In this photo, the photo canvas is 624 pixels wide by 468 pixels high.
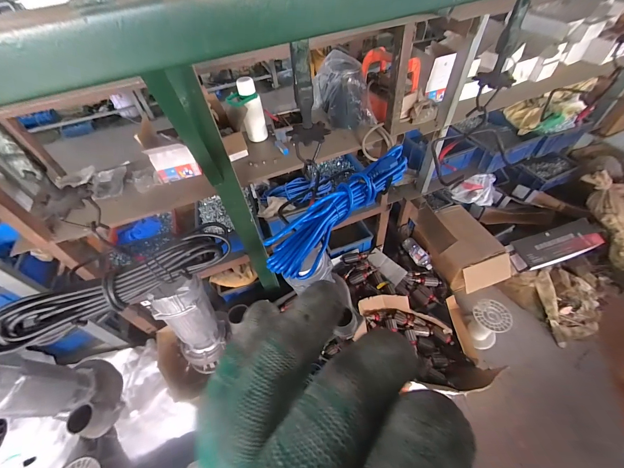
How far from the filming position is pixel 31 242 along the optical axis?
2.996ft

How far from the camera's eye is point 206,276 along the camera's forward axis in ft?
4.957

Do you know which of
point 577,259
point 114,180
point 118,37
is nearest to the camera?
point 118,37

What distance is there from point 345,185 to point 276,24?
10.58 inches

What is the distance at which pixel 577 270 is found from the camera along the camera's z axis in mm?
1626

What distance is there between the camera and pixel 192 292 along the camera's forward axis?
28.42 inches

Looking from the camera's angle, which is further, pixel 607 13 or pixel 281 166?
pixel 607 13

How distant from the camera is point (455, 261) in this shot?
1.563 metres

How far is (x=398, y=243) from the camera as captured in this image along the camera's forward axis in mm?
1854

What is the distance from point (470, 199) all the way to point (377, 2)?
1625 mm

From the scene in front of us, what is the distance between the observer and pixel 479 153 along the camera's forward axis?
157.1 cm

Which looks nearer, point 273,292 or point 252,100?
point 252,100

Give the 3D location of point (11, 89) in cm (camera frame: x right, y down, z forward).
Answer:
(-31.6, -15.1, 28.9)

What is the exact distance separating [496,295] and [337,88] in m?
1.532

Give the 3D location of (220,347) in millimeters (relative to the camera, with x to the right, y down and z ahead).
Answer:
(-294, 367, 889)

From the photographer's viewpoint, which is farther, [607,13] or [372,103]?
[607,13]

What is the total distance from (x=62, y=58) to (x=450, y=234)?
1.653 m

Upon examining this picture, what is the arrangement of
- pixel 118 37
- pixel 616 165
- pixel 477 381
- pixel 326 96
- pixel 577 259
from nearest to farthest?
pixel 118 37 → pixel 326 96 → pixel 477 381 → pixel 577 259 → pixel 616 165

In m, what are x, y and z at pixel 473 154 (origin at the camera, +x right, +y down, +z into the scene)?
(0.944, -0.462, 1.607)

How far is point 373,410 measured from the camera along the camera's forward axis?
0.069 meters

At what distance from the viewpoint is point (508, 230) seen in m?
1.709

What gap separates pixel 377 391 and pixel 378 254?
168.5cm

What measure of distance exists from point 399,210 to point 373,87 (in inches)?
30.29
